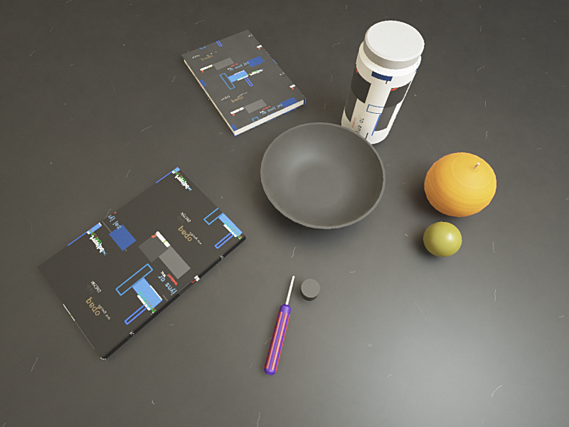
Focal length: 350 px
camera depth of the ball at (442, 239) (inches) = 15.9
range to the cap at (309, 290) (inches) = 15.5
nearer to lens (point (396, 223) / the book at (242, 82)) = point (396, 223)
shallower of the screwdriver at (278, 336) and point (440, 209) = screwdriver at (278, 336)
farther from viewpoint point (365, 94) vs point (206, 6) = point (206, 6)
range the book at (242, 82) to the screwdriver at (278, 336) (inches) = 15.0
point (178, 190) z distance from camera (inches) = 17.9
distance camera to point (217, 45) (inches) = 22.6
